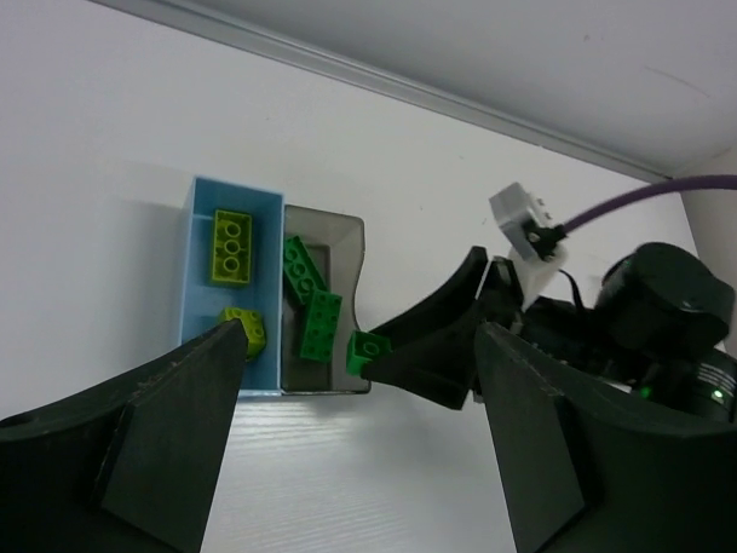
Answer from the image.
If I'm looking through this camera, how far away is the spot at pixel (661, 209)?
~34.2 inches
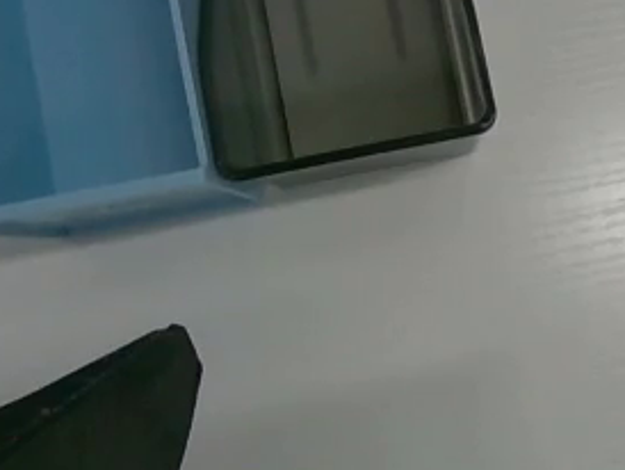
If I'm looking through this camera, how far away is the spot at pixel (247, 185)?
~11.4 inches
